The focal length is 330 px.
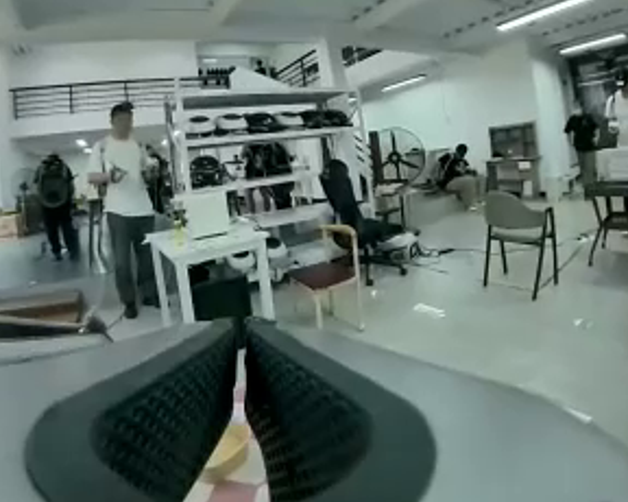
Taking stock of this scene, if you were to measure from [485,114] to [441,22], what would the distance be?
1684 millimetres

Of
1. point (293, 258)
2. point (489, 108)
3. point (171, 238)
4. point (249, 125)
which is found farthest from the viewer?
point (489, 108)

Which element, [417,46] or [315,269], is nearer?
[315,269]

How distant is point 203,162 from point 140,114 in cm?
424.6

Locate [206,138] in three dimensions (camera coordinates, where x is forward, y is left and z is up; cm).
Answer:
(246.4, 86.6, 88.7)

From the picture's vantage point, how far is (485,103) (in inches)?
189.46

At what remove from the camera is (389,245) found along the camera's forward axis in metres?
3.52

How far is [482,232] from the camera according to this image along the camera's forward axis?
4030 millimetres

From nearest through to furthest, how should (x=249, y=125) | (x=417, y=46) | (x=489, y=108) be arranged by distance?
(x=249, y=125), (x=417, y=46), (x=489, y=108)

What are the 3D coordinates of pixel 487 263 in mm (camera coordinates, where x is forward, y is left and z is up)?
(2663, -1382, -144)

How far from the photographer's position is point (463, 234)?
4055 mm

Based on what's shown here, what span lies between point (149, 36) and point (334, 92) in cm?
197.6

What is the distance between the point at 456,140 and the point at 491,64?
136.2cm

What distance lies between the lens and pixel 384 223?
307.9cm

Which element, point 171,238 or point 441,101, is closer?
point 171,238

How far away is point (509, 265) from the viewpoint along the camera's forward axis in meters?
2.98

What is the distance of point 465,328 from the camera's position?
220.9 cm

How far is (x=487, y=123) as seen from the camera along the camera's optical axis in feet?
16.04

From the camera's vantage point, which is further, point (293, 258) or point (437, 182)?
point (437, 182)

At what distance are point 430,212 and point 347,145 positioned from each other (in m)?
1.98

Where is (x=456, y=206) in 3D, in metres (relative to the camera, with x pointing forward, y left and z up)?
(5.312, -2.311, 0.631)

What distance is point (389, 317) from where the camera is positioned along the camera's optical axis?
98.71 inches

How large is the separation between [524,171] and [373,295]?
4.02 m
